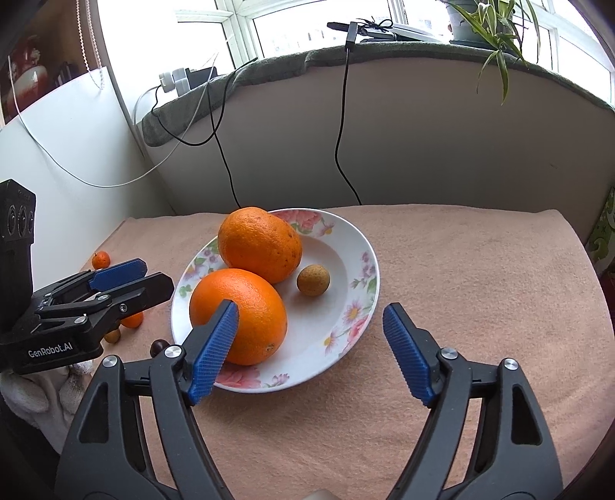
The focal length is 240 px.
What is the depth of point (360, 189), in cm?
40.5
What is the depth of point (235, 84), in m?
0.306
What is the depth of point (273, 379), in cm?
12.7
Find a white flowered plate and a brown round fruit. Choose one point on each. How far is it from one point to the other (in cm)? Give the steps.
White flowered plate: pixel (325, 325), depth ~ 16.2 cm
Brown round fruit: pixel (312, 280), depth ~ 18.1 cm
Gap in the image plane ~ 3.2 cm
Depth gap = 18.1 - 16.2 = 1.9 cm
Distance = sqrt(gap in the image plane**2 + depth gap**2) = sqrt(3.2**2 + 1.9**2) = 3.7 cm
